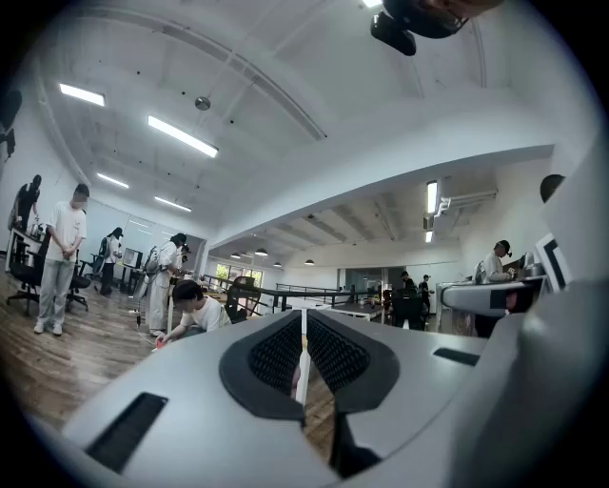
Prompt: How far back from the lens is pixel <320, 130>?
A) 1.98 m
B) 2.90 m
C) 4.24 m
Response: A

Prompt: Tell me if pixel <380, 232> is beyond 9.8 m from the camera.
A) Yes
B) No
Response: B

Prompt: What's the depth to pixel <395, 257>?
A) 6.05 m
B) 12.45 m
C) 25.61 m
D) 52.70 m
Response: A

Prompt: Report the depth value at pixel <405, 255>.
A) 5.77 m
B) 10.60 m
C) 19.46 m
Response: A

Prompt: In the actual world, pixel <320, 130> is how far from pixel <316, 112>?
A) 0.29 m
B) 0.58 m
C) 0.14 m
D) 1.19 m
Response: A

Prompt: Does pixel <328, 254> sit beyond the 4 m mark from the camera?
A) No
B) Yes
Response: B

Prompt: Where along the depth axis is pixel <316, 112>, counting from the camera?
A) 1.82 m
B) 1.02 m
C) 3.26 m
Response: A

